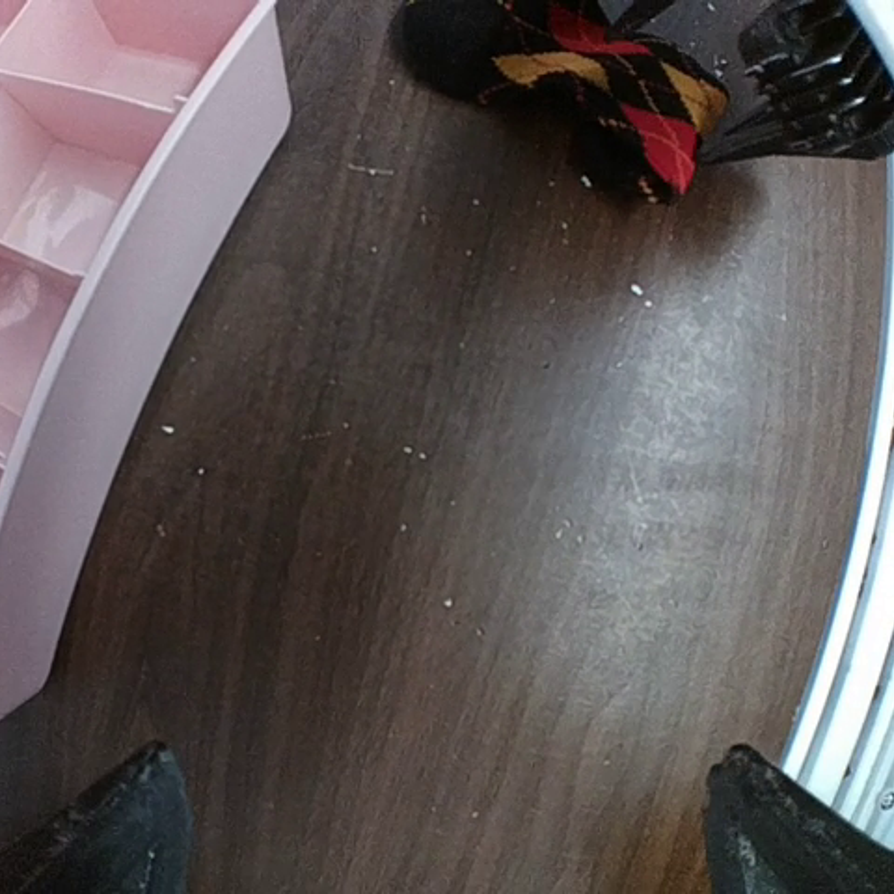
If this image were spun half a turn, would the gripper appear left of the sock near (641, 103)? Answer in JSON. -> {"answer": "no"}
Which half of the photo could you skip when looking for the part of the pink tray near (45, 162), left or right? Answer in JSON. -> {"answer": "right"}
To put the sock near (641, 103) dead centre, is aiming the camera a bit more to the left the correct fix? Answer in JSON. -> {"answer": "no"}
